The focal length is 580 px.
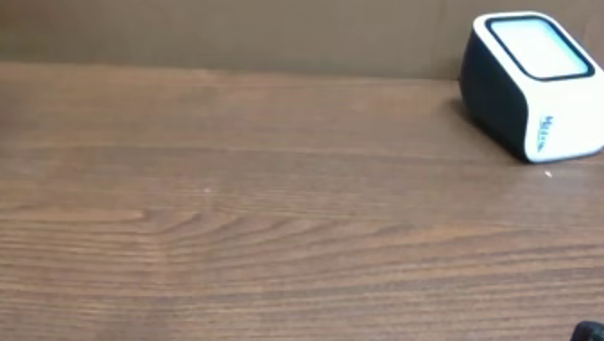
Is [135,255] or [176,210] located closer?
[135,255]

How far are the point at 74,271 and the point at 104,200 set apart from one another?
0.074 m

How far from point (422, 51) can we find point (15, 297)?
0.463 meters

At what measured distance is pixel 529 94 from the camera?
470 millimetres

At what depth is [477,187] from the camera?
458 millimetres

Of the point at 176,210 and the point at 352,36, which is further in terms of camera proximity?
the point at 352,36

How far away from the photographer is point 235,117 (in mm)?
527

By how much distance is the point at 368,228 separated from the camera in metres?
0.403

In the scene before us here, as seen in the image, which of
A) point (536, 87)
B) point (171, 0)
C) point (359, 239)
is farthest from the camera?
point (171, 0)

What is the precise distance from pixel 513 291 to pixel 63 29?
0.506m

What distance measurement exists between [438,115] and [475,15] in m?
0.125

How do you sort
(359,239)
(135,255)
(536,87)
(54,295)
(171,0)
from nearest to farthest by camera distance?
(54,295), (135,255), (359,239), (536,87), (171,0)

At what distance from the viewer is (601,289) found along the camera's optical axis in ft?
1.219

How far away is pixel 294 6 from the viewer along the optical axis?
0.596 m

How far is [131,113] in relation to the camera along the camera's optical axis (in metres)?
0.516

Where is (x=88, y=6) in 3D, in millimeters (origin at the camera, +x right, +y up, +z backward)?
(-226, 174, -592)

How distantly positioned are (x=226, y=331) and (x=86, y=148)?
22.4 centimetres

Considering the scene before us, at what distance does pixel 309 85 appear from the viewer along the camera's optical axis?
59.7 cm

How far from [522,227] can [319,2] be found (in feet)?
0.999

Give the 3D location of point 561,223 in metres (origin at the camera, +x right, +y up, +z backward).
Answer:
(0.182, -0.037, -0.428)

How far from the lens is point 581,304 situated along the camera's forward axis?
0.359 metres

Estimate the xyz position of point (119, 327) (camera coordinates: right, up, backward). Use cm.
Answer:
(-10.0, -8.5, -31.1)
